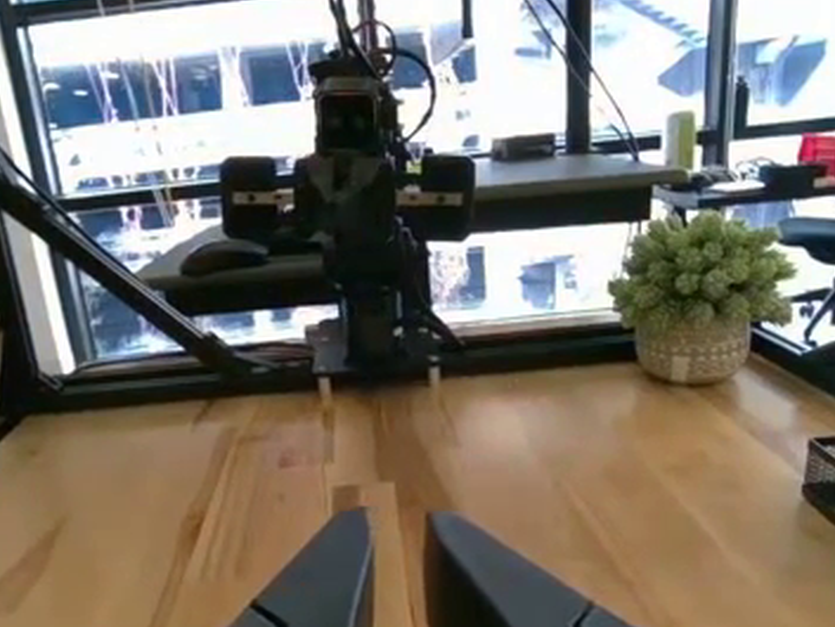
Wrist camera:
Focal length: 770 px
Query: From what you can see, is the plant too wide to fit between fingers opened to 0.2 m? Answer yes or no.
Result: no
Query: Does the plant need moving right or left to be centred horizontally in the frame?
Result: left
